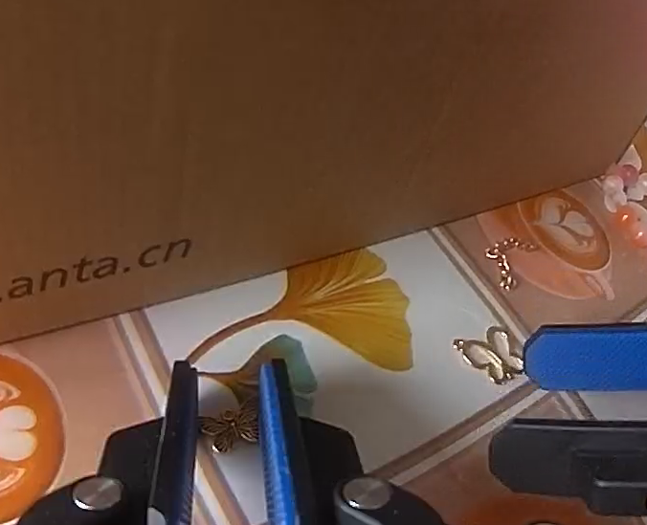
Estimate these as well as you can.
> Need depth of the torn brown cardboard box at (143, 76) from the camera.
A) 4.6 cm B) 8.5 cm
B
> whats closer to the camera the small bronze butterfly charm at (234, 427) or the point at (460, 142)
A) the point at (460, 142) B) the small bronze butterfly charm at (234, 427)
B
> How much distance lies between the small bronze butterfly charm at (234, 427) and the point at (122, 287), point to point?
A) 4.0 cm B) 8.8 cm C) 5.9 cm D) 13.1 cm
A
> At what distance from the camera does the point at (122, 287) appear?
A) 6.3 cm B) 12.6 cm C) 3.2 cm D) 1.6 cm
B
